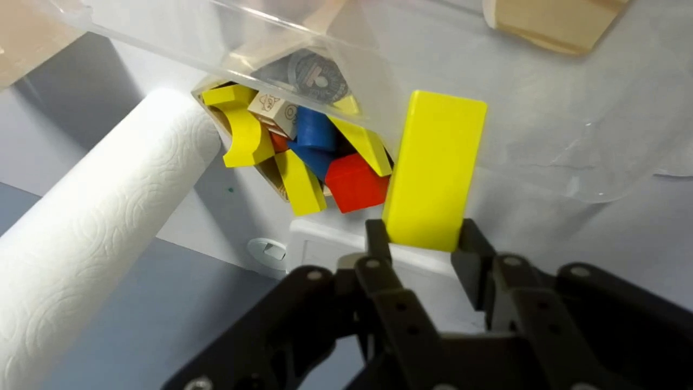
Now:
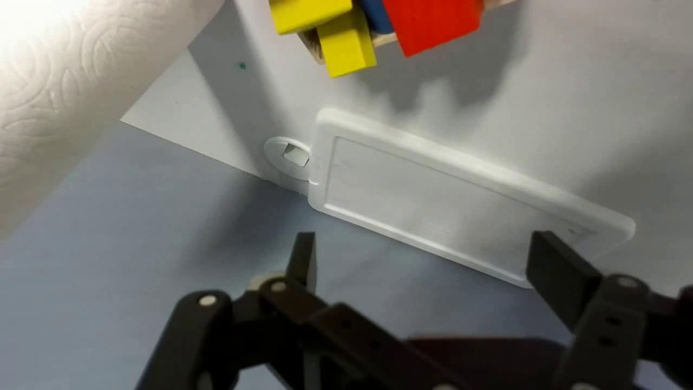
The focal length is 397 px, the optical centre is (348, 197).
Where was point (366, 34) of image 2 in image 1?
[318, 191]
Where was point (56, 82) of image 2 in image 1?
[109, 238]
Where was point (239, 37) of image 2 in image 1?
[228, 172]
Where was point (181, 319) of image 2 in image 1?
on the gripper
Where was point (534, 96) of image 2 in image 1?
hidden
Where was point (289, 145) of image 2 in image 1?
[268, 244]
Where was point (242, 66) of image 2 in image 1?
[231, 190]
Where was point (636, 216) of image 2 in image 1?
hidden
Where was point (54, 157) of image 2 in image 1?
[104, 288]
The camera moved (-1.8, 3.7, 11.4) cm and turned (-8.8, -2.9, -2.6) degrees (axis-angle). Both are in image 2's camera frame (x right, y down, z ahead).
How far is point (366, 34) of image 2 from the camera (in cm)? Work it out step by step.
Same point in image 1: (318, 191)
Lens distortion: small
With the camera's turn undone = (318, 191) rotated by (8.8, 2.9, 2.6) degrees = (340, 129)
Disparity in y = 129 - 34 = 95 px
Pixels from centre = 129 - 197 = -68 px
Depth = (focal length * move down - pixels from centre * move ahead) / disparity = (397 * 3.7 - (-68) * 11.4) / 95 = (1468.9 - (-775.2)) / 95 = 2244.1 / 95 = 23.6 cm
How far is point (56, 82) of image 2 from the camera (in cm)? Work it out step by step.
Same point in image 1: (109, 238)
Lens distortion: small
With the camera's turn undone = (109, 238) rotated by (8.8, 2.9, 2.6) degrees = (136, 166)
Disparity in y = 166 - 82 = 84 px
Pixels from centre = 166 - 197 = -31 px
Depth = (focal length * move down - pixels from centre * move ahead) / disparity = (397 * 3.7 - (-31) * 11.4) / 84 = (1468.9 - (-353.4)) / 84 = 1822.3 / 84 = 21.7 cm
